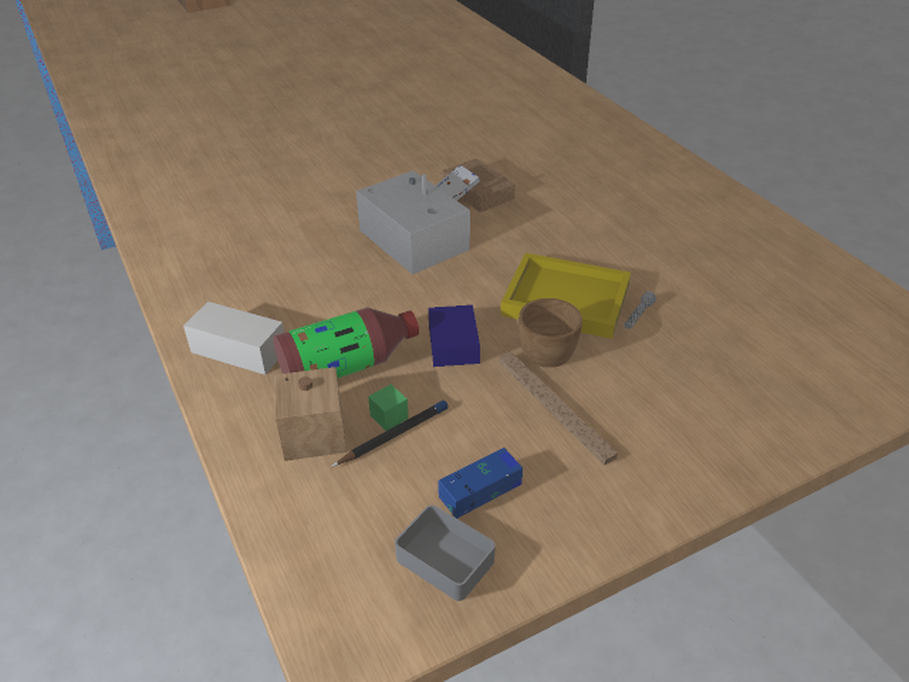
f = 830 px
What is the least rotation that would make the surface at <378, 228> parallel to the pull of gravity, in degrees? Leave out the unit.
0

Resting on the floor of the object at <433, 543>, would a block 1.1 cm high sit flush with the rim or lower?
Yes.

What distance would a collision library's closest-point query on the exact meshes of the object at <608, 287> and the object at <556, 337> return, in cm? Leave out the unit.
1.2

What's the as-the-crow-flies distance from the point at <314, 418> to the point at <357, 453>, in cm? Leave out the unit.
6.0

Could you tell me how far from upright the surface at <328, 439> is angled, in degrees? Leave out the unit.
0

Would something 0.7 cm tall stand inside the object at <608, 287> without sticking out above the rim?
Yes.

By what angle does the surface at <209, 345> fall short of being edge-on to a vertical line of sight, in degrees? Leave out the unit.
0

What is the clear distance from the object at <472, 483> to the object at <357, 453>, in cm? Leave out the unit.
8.6

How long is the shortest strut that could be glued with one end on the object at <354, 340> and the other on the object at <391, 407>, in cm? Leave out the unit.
4.4

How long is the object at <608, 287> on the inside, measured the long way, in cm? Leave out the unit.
11.9

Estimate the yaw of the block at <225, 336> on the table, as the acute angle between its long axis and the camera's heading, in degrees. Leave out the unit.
67

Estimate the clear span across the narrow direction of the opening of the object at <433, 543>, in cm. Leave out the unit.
5.2

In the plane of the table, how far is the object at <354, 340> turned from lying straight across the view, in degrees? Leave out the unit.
26

